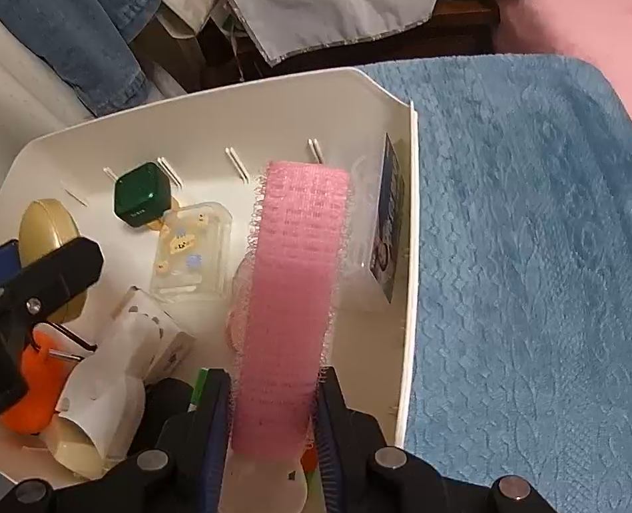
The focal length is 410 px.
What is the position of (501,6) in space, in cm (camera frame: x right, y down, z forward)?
(33.2, -43.1, 56.4)

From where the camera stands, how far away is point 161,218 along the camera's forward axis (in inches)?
11.19

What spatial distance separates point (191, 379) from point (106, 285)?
0.378ft

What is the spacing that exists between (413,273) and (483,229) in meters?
0.112

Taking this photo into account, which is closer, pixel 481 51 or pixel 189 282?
pixel 189 282

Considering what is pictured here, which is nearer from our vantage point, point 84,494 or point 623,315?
point 84,494

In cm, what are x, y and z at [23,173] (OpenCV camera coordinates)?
(-24.0, -7.3, 27.4)

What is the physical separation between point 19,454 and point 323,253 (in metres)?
0.238

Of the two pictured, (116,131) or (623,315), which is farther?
(116,131)

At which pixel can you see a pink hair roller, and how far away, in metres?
[293,297], 0.103 metres

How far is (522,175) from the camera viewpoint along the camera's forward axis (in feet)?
0.787

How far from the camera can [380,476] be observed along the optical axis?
0.072 m

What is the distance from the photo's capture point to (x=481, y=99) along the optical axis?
0.274 metres

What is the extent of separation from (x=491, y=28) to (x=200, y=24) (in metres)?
0.551

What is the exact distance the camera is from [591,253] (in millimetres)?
206

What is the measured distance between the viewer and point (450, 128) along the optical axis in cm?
26.9

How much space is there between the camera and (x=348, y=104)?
0.721ft

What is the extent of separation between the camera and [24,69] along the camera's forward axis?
42.9cm
